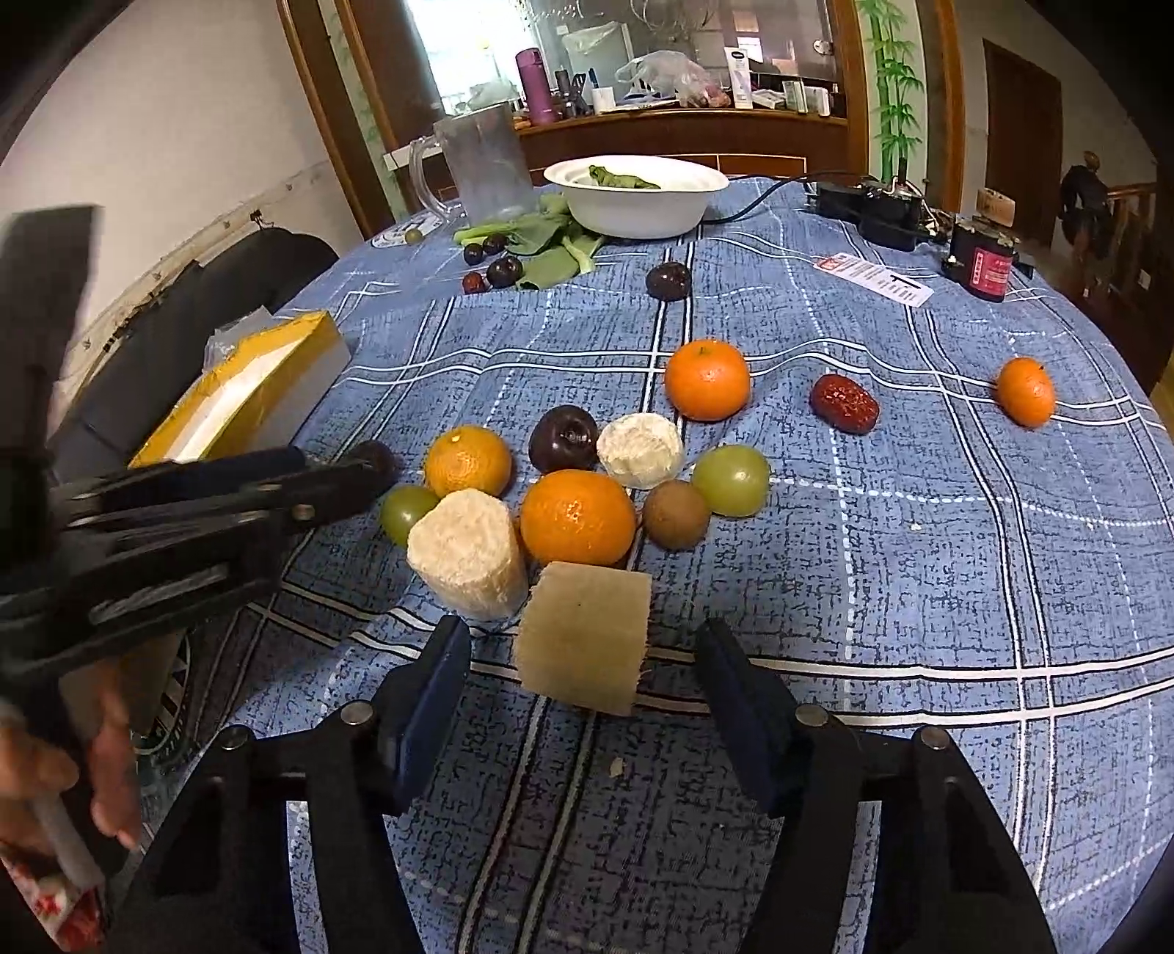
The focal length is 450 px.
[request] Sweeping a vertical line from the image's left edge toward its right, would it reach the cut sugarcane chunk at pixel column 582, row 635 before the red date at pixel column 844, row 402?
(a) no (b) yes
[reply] (b) yes
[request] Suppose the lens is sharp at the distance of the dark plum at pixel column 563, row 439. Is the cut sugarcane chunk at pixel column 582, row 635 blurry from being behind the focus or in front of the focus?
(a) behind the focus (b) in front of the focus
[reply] (b) in front of the focus
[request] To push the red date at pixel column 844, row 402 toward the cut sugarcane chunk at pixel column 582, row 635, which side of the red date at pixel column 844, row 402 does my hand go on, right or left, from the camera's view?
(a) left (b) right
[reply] (b) right
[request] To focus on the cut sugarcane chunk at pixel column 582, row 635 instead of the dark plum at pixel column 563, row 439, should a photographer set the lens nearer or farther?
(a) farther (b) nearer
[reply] (b) nearer
